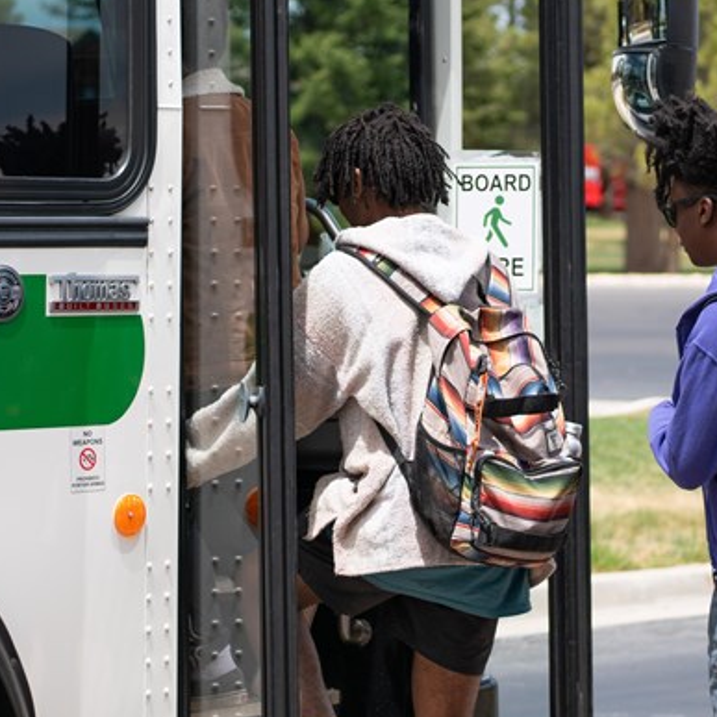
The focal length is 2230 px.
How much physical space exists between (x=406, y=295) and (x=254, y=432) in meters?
0.42

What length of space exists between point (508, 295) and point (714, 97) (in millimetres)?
33453

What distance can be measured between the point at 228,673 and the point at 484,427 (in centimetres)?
74

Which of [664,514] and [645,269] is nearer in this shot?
[664,514]

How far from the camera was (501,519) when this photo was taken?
14.9ft

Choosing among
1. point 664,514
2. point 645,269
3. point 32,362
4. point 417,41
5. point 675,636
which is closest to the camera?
point 32,362

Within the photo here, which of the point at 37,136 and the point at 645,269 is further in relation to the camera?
the point at 645,269

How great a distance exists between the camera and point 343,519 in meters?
4.64

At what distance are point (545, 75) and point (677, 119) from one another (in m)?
0.43

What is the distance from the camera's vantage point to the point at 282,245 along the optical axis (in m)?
4.50

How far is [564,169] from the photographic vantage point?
5.05 m

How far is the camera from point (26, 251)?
4.44 metres

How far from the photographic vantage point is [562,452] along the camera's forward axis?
4.65m

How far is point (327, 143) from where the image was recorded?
4946 mm

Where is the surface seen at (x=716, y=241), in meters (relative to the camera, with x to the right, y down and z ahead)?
(0.78, -0.25, 4.82)

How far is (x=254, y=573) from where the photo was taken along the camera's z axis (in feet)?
15.1

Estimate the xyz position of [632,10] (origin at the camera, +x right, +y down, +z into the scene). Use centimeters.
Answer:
(69, -87, 557)

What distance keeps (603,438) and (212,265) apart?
32.6ft

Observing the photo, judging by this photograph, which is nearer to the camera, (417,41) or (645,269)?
(417,41)

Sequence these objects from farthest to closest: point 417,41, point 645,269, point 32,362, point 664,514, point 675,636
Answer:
point 645,269, point 664,514, point 675,636, point 417,41, point 32,362

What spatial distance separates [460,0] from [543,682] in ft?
11.4

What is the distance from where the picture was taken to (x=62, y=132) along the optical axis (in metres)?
4.54

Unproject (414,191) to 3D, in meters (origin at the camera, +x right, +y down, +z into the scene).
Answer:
(0.12, -0.36, 4.84)
